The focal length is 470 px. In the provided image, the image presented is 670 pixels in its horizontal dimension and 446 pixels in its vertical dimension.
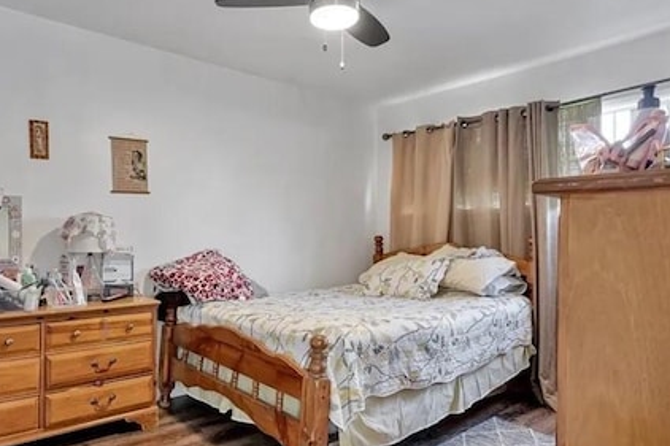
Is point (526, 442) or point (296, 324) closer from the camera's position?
point (296, 324)

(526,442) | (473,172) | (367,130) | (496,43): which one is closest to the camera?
(526,442)

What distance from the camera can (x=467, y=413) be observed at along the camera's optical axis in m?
3.31

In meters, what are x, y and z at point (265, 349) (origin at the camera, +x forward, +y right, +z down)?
(2.37, -0.36, 0.65)

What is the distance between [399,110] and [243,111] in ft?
5.51

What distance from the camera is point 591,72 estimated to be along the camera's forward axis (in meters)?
3.58

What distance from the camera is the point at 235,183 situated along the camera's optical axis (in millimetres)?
3808

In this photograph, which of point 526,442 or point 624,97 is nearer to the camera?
point 526,442

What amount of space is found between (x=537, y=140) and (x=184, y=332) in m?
2.93

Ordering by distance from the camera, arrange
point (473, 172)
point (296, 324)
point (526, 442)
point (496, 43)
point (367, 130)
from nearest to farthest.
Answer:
point (296, 324), point (526, 442), point (496, 43), point (473, 172), point (367, 130)

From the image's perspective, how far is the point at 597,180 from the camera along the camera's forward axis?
872 mm

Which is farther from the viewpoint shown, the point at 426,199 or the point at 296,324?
the point at 426,199

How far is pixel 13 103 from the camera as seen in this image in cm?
275

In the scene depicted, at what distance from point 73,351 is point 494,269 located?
9.23 ft

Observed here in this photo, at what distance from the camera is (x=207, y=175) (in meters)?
3.63

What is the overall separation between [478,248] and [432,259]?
0.44 m

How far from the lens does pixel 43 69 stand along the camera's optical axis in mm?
2873

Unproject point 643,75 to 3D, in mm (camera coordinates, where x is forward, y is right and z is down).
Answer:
(3322, 2039, -976)

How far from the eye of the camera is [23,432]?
236 centimetres

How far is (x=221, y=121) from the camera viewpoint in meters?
3.74

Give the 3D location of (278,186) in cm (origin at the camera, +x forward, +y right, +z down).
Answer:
(413, -51, -32)

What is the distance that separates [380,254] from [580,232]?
3.85 m

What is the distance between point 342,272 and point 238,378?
2211mm
